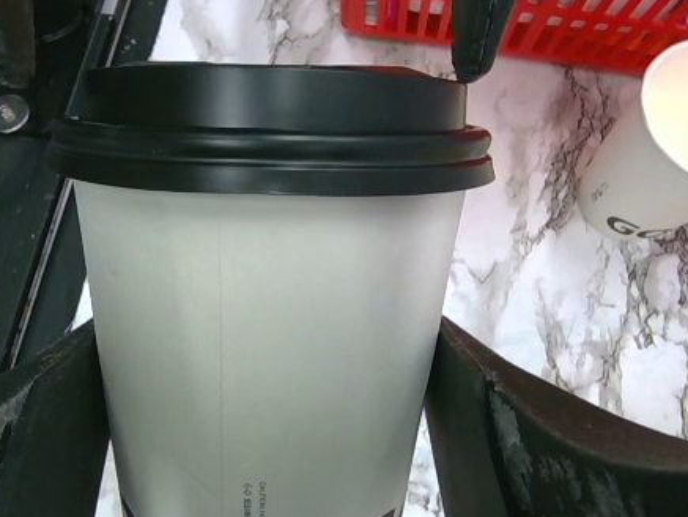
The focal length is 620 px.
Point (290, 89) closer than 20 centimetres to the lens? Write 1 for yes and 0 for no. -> 1
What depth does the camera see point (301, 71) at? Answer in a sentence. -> Seen from the camera, point (301, 71) lies at a depth of 9.1 centimetres.
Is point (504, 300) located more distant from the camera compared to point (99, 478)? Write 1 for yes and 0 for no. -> 1
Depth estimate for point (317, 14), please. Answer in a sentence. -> The distance between the lens and point (317, 14) is 46.5 centimetres.
